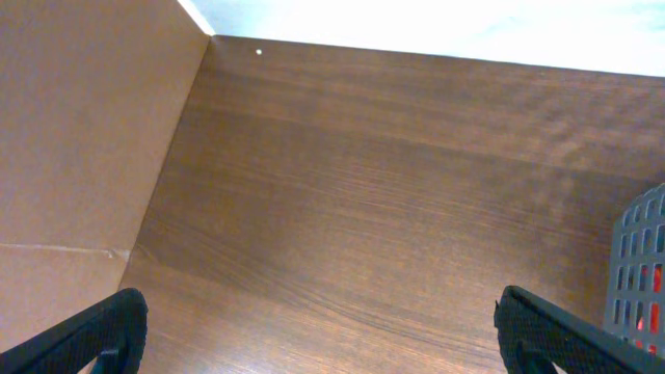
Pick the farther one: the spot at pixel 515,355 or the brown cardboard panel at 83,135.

the brown cardboard panel at 83,135

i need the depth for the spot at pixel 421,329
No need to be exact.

around 44 centimetres

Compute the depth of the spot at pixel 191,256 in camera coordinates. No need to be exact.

around 54 centimetres

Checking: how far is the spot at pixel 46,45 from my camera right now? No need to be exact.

around 39 centimetres

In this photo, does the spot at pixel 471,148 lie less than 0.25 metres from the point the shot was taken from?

no

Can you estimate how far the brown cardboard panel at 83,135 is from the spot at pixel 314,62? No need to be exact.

around 36 centimetres

